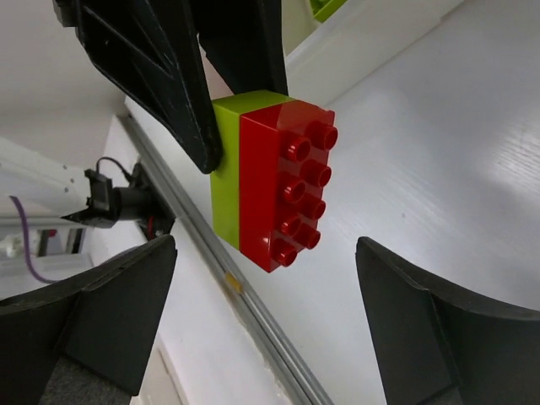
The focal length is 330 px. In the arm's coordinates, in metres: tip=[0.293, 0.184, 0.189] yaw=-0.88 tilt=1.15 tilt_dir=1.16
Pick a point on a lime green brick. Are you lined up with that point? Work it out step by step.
Lime green brick: pixel (231, 107)
Going straight down, the gripper lands at: (264, 242)
Gap right in the image ≈ 0.017 m, after correcting for the viewing angle (in raw pixels, the point is left of the landing spot)
Gap up in the image ≈ 0.049 m
Image right, in the arm's axes = (cos(yaw), sin(yaw)) = (cos(-0.88), sin(-0.88)) = (0.637, -0.771)
Image up, in the arm's axes = (-sin(yaw), cos(yaw)) = (0.771, 0.637)
Move = gap right * image right + gap up * image up = 0.017 * (0.637, -0.771) + 0.049 * (0.771, 0.637) = (0.049, 0.018) m
New position = tip + move = (0.293, 0.184) + (0.049, 0.018) = (0.342, 0.202) m
Length of the move = sqrt(0.049^2 + 0.018^2) = 0.052 m
Lined up (within 0.02 m)? 0.052 >= 0.02, so no
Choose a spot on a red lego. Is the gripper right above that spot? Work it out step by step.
Red lego: pixel (288, 138)
Going straight down, the gripper lands at: (264, 242)
Gap right in the image ≈ 0.038 m
Gap up in the image ≈ 0.035 m
Image right, in the arm's axes = (cos(yaw), sin(yaw)) = (cos(-0.88), sin(-0.88)) = (0.637, -0.771)
Image up, in the arm's axes = (-sin(yaw), cos(yaw)) = (0.771, 0.637)
Move = gap right * image right + gap up * image up = 0.038 * (0.637, -0.771) + 0.035 * (0.771, 0.637) = (0.051, -0.007) m
New position = tip + move = (0.293, 0.184) + (0.051, -0.007) = (0.344, 0.177) m
Length of the move = sqrt(0.051^2 + (-0.007)^2) = 0.051 m
Lined up (within 0.02 m)? 0.051 >= 0.02, so no
